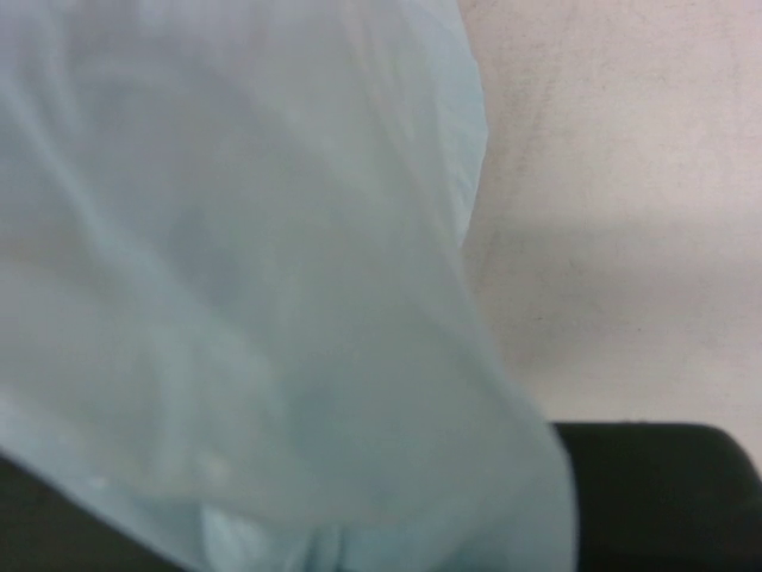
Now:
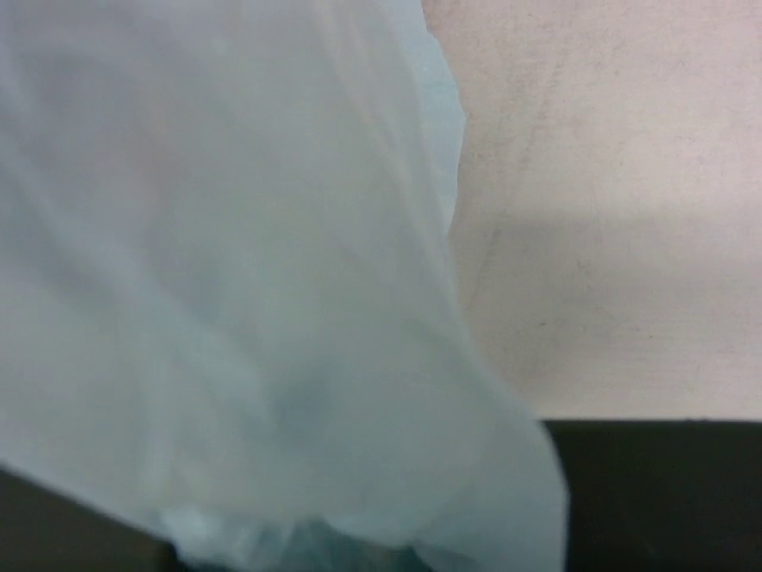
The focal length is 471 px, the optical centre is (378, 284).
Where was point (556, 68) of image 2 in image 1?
[548, 83]
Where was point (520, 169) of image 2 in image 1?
[517, 176]
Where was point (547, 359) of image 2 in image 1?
[543, 351]
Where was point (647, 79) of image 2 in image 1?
[631, 93]
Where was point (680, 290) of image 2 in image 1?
[665, 286]
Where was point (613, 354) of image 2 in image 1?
[604, 346]
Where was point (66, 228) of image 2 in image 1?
[99, 233]
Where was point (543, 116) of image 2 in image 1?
[537, 127]
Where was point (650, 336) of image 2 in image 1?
[638, 329]
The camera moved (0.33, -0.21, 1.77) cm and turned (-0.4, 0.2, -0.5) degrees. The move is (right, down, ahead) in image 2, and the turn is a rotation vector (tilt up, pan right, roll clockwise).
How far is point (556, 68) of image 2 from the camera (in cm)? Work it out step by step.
Match in image 1: (548, 83)
Lens distortion: small
Without the rotation = (548, 83) rotated by (0.4, -0.2, 0.5) degrees = (548, 81)
Parallax in y = 81 - 68 = 13 px
Pixels from centre = 81 - 284 = -203 px
Depth = (focal length · move down - pixels from centre · move ahead) / parallax = (471 · (-0.21) - (-203) · 1.77) / 13 = (-98.91 - (-359.31)) / 13 = 260.4 / 13 = 20.0 cm
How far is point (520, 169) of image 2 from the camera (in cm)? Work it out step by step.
Match in image 1: (517, 176)
Lens distortion: small
Without the rotation = (517, 176) rotated by (0.4, -0.2, 0.5) degrees = (516, 174)
Parallax in y = 174 - 169 = 5 px, too small to triangulate
Depth by eye ≈ 20.1 cm
